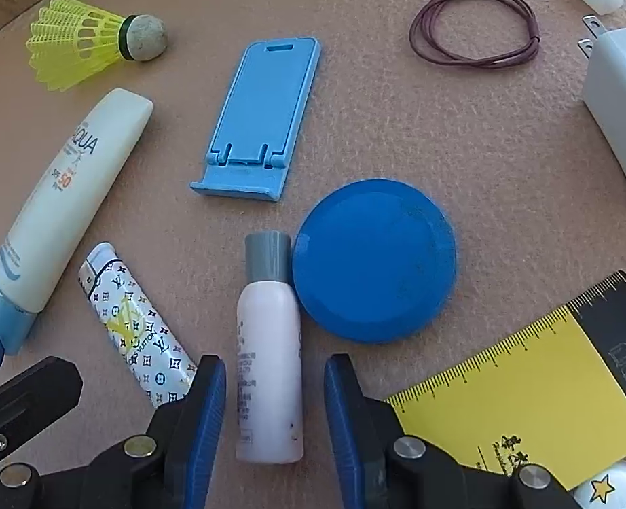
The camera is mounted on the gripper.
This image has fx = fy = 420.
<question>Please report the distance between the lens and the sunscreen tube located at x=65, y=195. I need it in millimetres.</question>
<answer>164 mm</answer>
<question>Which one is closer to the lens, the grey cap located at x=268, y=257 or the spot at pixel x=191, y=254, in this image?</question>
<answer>the grey cap located at x=268, y=257</answer>
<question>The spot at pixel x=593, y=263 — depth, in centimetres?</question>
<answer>11.0 cm</answer>
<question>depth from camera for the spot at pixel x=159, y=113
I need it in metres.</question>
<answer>0.190 m</answer>
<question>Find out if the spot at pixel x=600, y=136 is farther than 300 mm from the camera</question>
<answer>no</answer>
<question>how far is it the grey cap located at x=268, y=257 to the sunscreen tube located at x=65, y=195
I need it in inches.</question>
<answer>4.2 in</answer>
